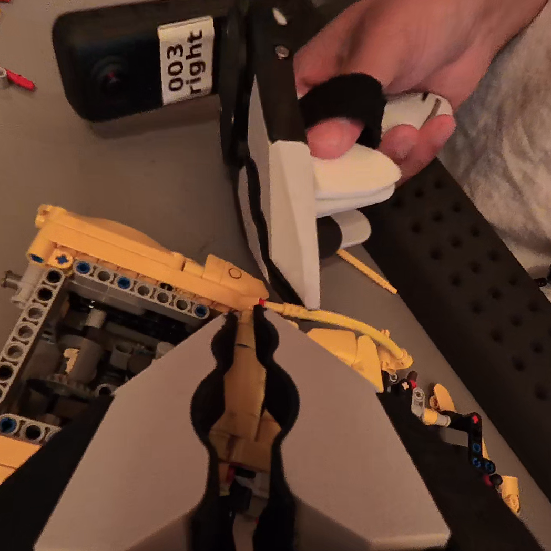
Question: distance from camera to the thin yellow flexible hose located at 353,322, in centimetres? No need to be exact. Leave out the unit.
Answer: 17

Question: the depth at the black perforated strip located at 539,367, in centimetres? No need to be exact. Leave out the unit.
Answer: 27

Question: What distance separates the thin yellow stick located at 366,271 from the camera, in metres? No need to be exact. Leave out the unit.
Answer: 0.28

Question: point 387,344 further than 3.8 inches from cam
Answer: Yes.

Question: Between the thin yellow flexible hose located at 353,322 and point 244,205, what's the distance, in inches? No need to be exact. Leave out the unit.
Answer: 4

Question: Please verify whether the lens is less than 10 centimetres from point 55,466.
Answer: Yes.

